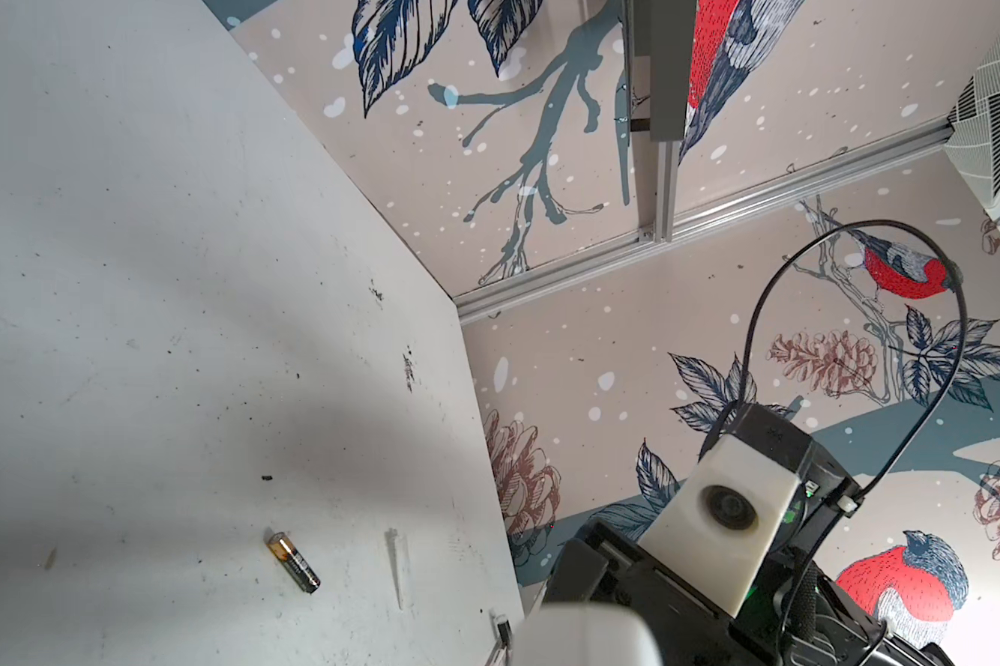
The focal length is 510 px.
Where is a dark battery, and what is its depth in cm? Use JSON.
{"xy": [282, 547], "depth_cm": 31.0}
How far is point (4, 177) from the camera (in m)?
0.218
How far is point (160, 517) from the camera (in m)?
0.245
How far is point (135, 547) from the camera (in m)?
0.228
